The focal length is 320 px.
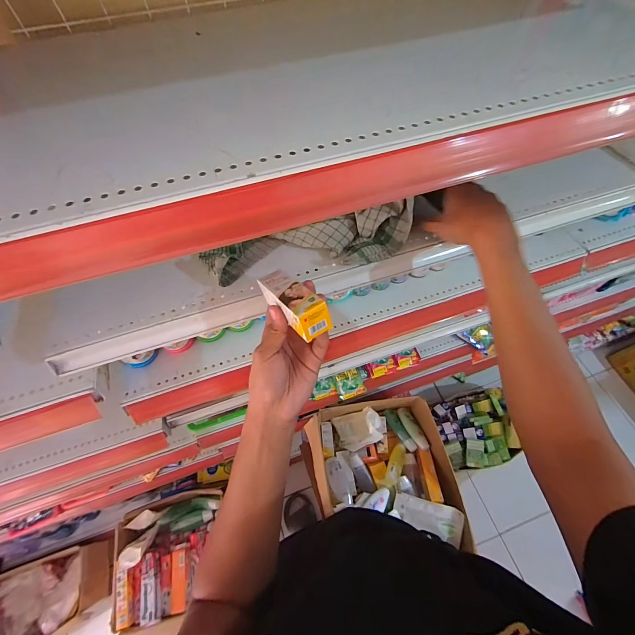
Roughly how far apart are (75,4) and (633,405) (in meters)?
2.206

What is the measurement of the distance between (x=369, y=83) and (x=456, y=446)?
1.194 metres

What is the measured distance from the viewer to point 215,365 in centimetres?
53.1

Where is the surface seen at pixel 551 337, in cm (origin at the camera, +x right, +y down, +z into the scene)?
(23.6, 2.0, 32.5)

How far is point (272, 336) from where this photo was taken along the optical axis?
333 millimetres

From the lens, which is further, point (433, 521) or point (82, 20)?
point (433, 521)

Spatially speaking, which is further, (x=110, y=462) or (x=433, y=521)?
(x=110, y=462)

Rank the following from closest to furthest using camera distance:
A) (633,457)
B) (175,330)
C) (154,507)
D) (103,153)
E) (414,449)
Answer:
1. (175,330)
2. (103,153)
3. (414,449)
4. (154,507)
5. (633,457)

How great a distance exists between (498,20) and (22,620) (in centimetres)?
212.1

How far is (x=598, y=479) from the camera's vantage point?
0.287 metres

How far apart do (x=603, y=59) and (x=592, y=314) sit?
100.0 centimetres

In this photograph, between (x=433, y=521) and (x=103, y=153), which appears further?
(x=433, y=521)

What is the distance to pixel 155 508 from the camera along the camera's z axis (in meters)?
1.048

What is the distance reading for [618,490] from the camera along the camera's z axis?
0.277 m

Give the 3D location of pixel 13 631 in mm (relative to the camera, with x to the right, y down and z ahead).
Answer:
(-1021, 1053, 1081)

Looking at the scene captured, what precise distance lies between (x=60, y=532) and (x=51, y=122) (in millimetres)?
1416

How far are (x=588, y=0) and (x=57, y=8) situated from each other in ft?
2.425

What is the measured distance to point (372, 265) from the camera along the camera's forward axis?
44.1 cm

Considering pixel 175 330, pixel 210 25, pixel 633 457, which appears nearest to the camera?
pixel 175 330

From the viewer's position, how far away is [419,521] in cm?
80.1

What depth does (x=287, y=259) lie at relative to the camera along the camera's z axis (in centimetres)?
44.1

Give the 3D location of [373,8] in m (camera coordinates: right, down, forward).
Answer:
(0.084, -0.469, 0.488)

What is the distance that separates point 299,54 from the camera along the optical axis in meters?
0.507
